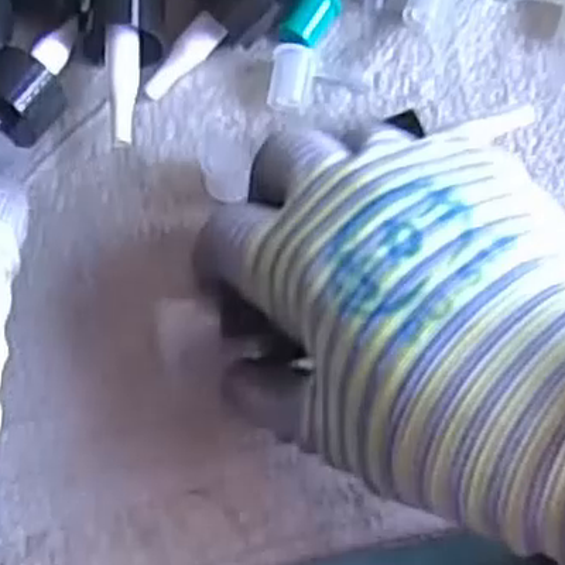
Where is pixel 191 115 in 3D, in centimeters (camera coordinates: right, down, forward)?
(-3.4, -6.2, 36.2)

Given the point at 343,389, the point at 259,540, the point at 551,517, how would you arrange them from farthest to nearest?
the point at 259,540
the point at 343,389
the point at 551,517

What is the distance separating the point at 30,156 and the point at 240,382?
0.116 metres

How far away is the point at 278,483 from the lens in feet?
1.090

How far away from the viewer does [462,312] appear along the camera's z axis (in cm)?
24.1

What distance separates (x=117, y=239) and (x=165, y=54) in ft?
0.227

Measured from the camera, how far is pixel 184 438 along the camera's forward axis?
0.336 m

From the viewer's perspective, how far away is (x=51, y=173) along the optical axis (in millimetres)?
357

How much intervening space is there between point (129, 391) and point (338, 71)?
0.460 ft

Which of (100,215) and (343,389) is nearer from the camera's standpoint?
(343,389)

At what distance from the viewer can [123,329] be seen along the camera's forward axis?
344mm

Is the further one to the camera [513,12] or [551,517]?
[513,12]

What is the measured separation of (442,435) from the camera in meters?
0.236

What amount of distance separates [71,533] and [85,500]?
12 mm

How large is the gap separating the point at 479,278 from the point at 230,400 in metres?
0.116

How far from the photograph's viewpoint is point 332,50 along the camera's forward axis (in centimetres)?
36.5

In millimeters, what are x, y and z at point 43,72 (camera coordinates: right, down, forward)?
(-83, -73, 341)

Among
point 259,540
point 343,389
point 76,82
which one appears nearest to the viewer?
point 343,389

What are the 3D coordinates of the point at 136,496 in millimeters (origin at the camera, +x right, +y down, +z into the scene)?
(-50, 73, 332)

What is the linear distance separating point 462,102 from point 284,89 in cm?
6.6

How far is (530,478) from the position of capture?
0.743 feet

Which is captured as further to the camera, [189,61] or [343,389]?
[189,61]

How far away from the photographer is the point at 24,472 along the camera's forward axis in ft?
1.096
